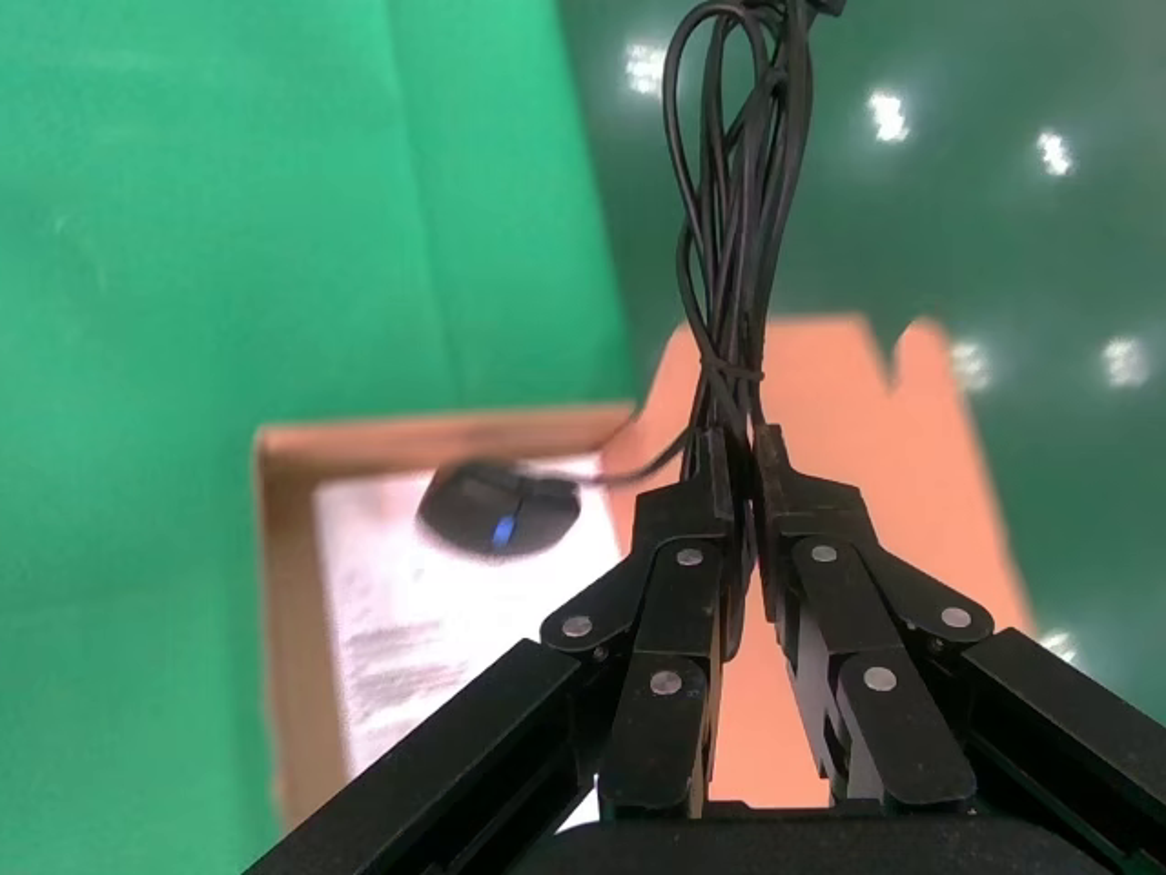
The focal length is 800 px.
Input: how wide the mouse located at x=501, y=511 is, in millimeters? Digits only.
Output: 46
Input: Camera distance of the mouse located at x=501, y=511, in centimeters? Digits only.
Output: 39.1
